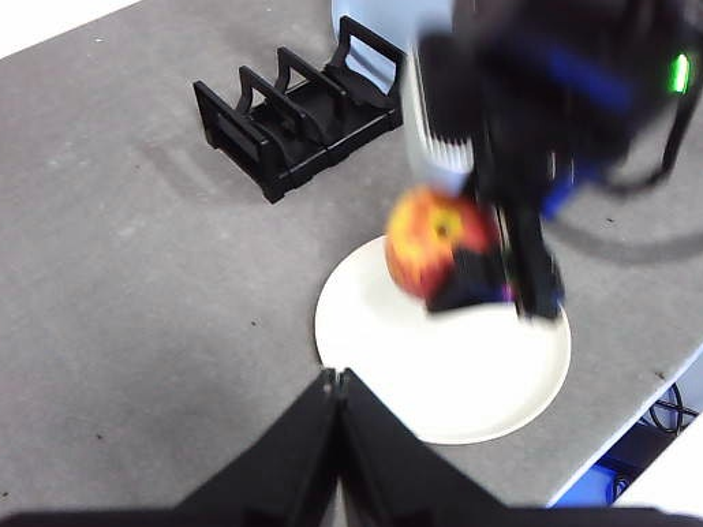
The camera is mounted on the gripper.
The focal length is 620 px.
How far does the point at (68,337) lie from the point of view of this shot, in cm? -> Roughly 52.2 centimeters from the viewpoint.
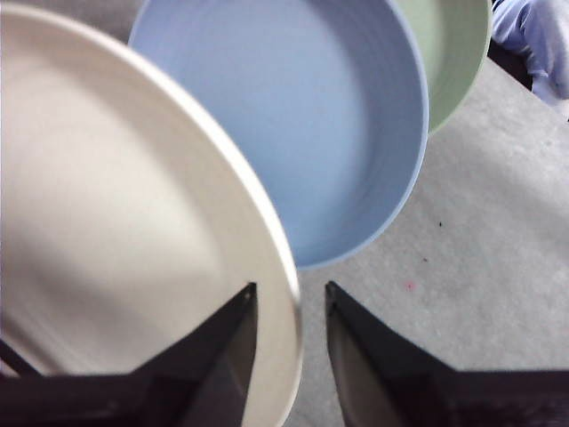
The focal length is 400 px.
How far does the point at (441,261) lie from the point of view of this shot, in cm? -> Roughly 38.7 centimeters from the viewpoint.
